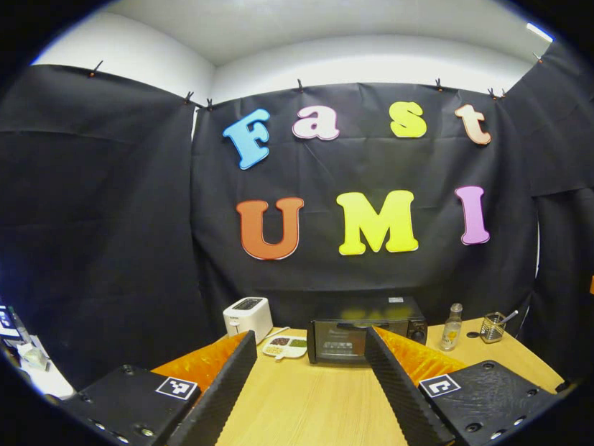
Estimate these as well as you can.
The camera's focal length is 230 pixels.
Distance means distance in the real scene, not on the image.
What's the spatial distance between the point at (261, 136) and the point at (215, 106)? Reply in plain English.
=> 444mm
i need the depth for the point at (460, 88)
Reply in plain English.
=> The camera is 788mm from the point at (460, 88).
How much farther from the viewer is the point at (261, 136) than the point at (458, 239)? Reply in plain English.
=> Around 219mm, I think.
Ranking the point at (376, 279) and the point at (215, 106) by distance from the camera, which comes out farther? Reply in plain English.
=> I'd go with the point at (215, 106).
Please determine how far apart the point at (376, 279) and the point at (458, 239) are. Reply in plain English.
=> My estimate is 405mm.
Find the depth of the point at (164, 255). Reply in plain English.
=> It's 810mm away.
